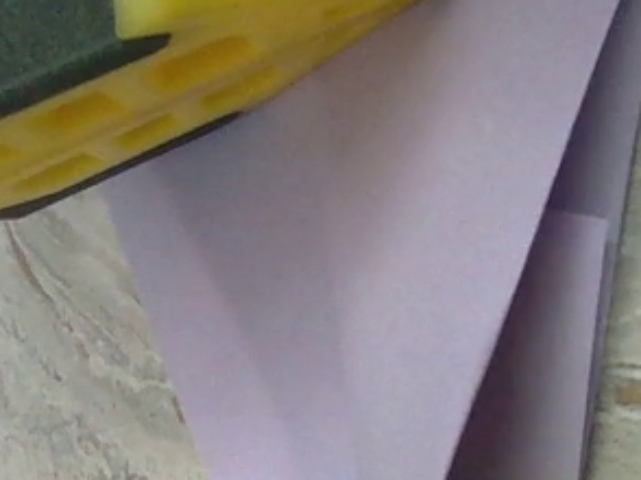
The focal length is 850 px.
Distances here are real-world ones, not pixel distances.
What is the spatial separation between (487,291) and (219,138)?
0.05m

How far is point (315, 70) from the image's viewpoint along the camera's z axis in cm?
10.7

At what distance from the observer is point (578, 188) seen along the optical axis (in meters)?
0.08

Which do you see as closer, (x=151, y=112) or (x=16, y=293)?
(x=151, y=112)

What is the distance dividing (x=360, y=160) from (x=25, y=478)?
0.360 feet

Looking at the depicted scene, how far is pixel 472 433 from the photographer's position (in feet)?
0.29

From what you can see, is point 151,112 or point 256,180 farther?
point 256,180

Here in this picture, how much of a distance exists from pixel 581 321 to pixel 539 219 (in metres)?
0.01

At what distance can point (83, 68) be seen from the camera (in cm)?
7.0

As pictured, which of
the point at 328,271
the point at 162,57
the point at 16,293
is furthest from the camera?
the point at 16,293

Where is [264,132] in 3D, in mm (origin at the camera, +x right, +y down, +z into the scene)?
(-7, -14, 114)

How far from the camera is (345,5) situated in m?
0.08

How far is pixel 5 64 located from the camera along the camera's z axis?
0.07 meters

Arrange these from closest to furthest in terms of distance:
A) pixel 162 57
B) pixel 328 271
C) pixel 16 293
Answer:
pixel 162 57 < pixel 328 271 < pixel 16 293

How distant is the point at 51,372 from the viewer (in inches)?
6.38

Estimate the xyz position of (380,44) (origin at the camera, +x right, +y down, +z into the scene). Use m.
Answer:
(0.007, -0.022, 0.098)

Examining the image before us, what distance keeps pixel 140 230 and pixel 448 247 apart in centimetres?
6.3

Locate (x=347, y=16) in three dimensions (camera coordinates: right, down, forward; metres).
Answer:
(0.003, -0.022, 0.088)

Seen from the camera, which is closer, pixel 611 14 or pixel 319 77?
pixel 611 14

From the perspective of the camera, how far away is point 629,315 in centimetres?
7.7

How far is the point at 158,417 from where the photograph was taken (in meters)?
0.14

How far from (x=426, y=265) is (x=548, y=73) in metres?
0.02

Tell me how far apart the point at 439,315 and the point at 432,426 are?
0.01 m
